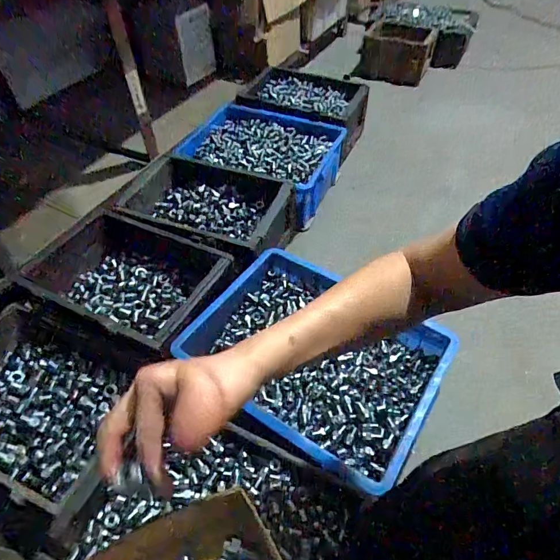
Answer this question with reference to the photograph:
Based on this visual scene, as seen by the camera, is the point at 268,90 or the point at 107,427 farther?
the point at 268,90

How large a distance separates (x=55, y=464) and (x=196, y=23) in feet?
3.737

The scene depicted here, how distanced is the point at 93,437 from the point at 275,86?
1.121m

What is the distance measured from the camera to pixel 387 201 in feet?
3.743

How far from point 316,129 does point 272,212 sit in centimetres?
32.4

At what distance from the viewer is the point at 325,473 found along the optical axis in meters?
0.540

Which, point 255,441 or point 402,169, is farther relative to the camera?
point 402,169

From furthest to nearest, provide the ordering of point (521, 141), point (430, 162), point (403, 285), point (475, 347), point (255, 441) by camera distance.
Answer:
point (430, 162) → point (521, 141) → point (475, 347) → point (255, 441) → point (403, 285)

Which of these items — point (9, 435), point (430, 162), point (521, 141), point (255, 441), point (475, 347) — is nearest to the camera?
point (255, 441)

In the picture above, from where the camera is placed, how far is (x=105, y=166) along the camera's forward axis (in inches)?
45.98

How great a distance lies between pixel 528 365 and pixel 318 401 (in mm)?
449

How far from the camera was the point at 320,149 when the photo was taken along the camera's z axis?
3.620 feet

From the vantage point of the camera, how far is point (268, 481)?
541mm

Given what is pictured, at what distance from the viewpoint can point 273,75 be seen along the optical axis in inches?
51.27

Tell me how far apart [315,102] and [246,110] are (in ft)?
0.683

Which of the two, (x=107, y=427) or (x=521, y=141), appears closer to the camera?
(x=107, y=427)

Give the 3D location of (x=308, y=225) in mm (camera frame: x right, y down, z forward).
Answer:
(77, -146, 1085)

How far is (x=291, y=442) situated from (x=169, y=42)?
47.95 inches

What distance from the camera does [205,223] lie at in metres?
0.953

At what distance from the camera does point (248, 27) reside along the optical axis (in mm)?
1147

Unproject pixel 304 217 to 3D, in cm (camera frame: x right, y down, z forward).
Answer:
(6.6, -16.4, 107.0)

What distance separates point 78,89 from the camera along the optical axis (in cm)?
102.5

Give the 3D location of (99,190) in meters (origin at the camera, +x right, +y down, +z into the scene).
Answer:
(-0.541, -0.268, 1.218)
